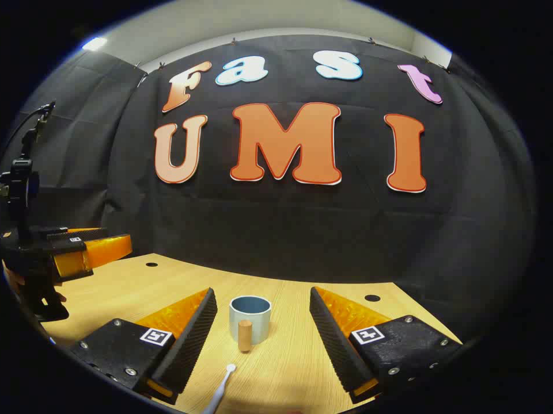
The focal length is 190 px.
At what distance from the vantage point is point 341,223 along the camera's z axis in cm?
56.7

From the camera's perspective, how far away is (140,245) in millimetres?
690

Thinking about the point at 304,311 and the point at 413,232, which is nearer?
the point at 304,311

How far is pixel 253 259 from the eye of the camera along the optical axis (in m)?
0.646

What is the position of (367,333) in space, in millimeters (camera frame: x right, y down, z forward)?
(50, 73, 65)

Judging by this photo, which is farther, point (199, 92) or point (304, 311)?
point (199, 92)

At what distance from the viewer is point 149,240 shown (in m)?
0.719

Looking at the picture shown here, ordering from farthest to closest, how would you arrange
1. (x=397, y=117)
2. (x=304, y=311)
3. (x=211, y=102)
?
(x=211, y=102), (x=397, y=117), (x=304, y=311)

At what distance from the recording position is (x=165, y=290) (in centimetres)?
42.1

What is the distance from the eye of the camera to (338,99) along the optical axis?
1.673ft

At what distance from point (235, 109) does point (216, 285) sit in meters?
0.704

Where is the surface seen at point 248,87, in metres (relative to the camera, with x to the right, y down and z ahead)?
(-0.095, -0.529, 0.572)

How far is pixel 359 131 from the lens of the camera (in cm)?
51.0

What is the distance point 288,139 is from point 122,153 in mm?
797

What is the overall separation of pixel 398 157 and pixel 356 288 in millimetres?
506

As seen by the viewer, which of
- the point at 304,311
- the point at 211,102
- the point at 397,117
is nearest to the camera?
the point at 304,311

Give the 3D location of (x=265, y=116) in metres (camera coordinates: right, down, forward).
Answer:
(-0.030, -0.353, 0.565)

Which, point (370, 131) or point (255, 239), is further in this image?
point (255, 239)

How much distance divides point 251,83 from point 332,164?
19.06 inches

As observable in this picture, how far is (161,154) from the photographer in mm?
688

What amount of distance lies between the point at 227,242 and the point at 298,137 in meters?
0.490

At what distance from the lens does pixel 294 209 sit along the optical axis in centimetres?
59.5

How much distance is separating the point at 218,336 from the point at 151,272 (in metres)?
0.419
